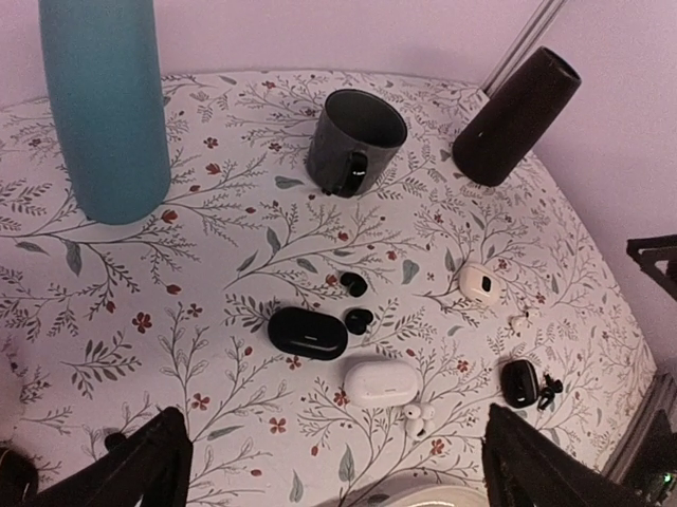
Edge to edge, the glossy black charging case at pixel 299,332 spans 4cm.
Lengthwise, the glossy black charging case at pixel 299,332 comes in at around 7cm.
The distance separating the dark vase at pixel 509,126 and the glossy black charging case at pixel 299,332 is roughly 37cm.
